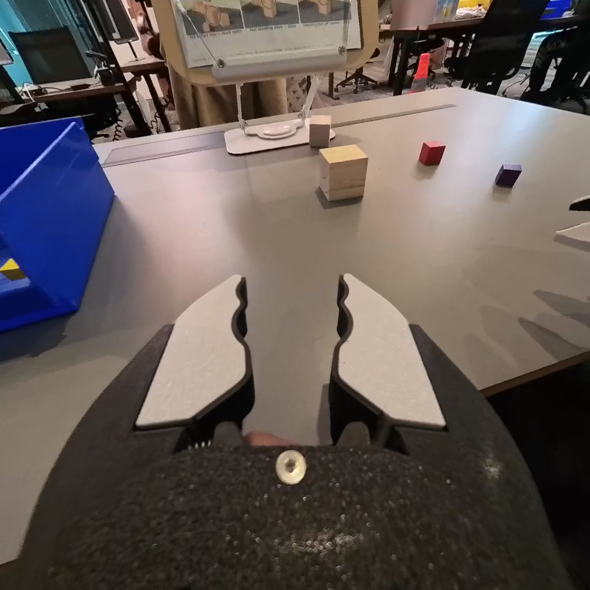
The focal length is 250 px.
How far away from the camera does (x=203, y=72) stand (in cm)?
38.1

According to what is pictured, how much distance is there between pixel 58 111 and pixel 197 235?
8.530 ft

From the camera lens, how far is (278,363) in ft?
0.61

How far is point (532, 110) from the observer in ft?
1.76

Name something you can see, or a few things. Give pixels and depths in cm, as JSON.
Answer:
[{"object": "white stand", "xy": [274, 137], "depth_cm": 51.7}, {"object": "purple cube", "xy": [508, 175], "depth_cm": 32.6}, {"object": "blue bin", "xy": [48, 223], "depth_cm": 21.6}, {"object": "biggest plain wooden cube", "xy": [343, 172], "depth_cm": 31.5}, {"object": "smaller plain cube", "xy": [319, 131], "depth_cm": 46.0}, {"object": "red cube", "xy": [431, 153], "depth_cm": 38.4}]

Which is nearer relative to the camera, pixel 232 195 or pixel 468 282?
pixel 468 282

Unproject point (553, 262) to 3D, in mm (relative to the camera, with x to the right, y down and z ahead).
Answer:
(245, -31, 235)

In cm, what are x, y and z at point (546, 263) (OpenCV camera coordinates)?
(23.8, -2.9, 23.4)

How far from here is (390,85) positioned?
3.99m

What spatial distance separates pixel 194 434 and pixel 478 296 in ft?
0.79

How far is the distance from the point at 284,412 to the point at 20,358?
22.7 centimetres

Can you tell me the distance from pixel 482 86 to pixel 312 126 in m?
3.43

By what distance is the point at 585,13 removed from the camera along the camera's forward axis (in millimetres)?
2154

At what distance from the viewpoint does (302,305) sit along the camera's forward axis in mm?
223

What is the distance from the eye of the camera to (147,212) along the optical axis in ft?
1.18

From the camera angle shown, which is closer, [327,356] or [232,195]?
[327,356]

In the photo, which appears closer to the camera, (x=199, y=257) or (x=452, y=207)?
(x=199, y=257)

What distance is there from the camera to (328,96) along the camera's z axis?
395.3 cm
